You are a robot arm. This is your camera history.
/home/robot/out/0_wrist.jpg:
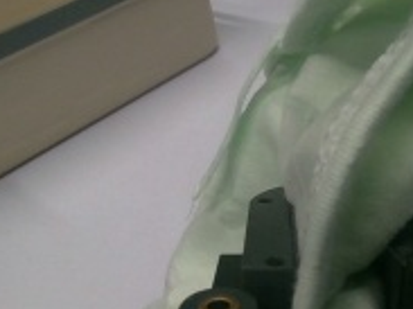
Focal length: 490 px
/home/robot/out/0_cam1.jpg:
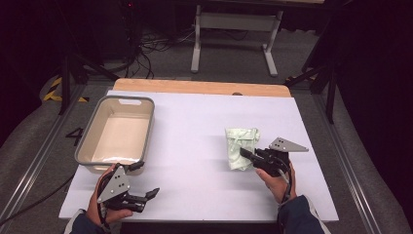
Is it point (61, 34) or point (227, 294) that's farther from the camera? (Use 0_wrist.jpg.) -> Point (61, 34) is the farther one.
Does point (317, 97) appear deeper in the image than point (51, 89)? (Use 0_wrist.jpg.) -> No
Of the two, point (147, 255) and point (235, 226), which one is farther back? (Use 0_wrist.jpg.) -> I think point (147, 255).
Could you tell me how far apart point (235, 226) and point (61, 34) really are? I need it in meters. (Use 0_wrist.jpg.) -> ~0.281 metres
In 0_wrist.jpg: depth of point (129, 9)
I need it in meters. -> About 0.384 metres from the camera.
